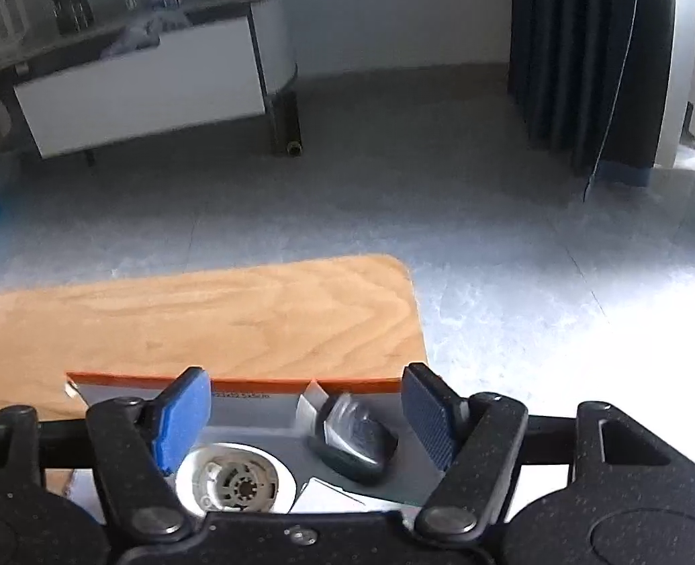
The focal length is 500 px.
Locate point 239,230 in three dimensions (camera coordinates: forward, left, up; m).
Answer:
(1.080, 0.236, 0.113)

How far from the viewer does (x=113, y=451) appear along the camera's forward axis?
0.071m

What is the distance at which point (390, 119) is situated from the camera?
1.387 metres

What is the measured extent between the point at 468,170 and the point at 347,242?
38.6 cm

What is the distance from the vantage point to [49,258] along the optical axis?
3.501 feet

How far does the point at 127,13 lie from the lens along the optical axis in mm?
1096

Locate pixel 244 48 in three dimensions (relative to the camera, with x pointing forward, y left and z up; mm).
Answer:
(1015, 222, 520)

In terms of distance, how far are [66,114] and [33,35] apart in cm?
43.3

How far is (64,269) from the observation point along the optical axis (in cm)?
103.1

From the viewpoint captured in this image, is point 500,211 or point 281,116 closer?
point 500,211

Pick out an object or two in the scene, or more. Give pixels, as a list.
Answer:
- black charger [354,437]

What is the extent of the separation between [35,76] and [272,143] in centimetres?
67.2

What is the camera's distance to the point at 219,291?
403mm

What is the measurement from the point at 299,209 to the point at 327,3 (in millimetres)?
707

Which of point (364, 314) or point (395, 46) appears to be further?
point (395, 46)

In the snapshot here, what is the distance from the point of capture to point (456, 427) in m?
0.096

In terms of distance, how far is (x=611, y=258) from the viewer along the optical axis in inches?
36.70

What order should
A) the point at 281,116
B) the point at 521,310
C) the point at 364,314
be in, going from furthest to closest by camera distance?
1. the point at 281,116
2. the point at 521,310
3. the point at 364,314
